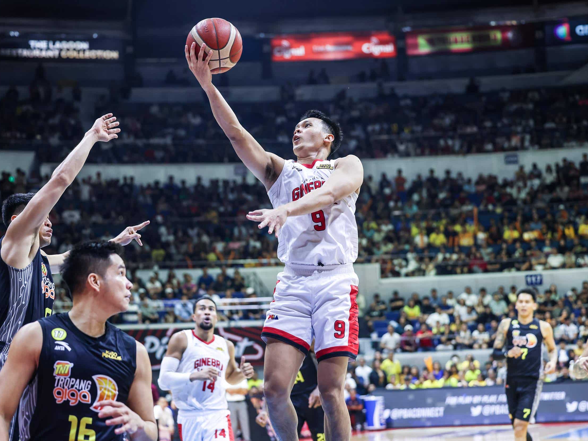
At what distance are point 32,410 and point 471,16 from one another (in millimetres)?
31745

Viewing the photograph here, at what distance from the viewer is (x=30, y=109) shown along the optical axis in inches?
1089

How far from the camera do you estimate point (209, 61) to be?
5.35 metres

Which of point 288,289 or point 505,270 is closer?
point 288,289

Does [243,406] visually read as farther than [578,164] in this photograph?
No

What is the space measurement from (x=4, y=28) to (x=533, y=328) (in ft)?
89.5

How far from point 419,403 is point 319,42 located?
64.9 feet

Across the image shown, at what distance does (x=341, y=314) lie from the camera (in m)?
5.19

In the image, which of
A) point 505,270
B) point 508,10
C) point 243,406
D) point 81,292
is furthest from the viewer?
point 508,10

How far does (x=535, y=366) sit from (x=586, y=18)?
25393mm

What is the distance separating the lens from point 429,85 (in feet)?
101

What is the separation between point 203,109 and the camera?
30.2 metres

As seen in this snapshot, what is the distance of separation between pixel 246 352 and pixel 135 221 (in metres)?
8.61

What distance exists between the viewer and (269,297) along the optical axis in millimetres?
20136

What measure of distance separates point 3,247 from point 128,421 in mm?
2032

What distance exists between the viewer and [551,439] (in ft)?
42.7

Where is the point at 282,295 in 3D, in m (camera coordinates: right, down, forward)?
(-0.09, 0.61, 5.30)

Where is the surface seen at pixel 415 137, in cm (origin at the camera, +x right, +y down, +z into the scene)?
(531, -363, 2845)

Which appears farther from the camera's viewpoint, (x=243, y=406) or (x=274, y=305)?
(x=243, y=406)

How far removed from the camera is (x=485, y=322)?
19638 millimetres

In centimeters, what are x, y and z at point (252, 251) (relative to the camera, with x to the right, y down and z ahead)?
(-151, 112, 2341)

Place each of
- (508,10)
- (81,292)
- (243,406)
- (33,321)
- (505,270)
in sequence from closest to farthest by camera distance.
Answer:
1. (81,292)
2. (33,321)
3. (243,406)
4. (505,270)
5. (508,10)

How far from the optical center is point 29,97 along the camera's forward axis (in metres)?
28.6
